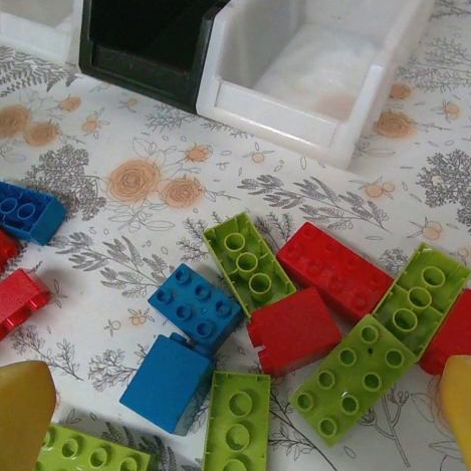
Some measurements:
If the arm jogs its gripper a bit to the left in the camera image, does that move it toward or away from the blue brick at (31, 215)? Toward.
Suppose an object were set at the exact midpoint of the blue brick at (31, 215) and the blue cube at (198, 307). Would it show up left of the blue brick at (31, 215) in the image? No.
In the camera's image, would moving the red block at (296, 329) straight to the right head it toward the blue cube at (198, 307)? No.
